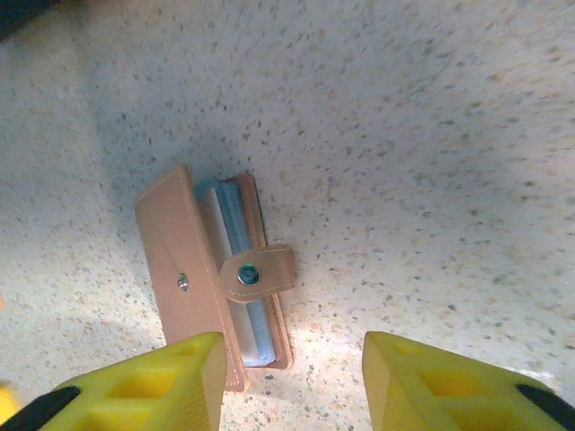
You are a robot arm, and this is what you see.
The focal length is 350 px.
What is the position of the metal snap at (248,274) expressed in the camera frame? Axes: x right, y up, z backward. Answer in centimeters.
(-1.7, -2.3, -14.9)
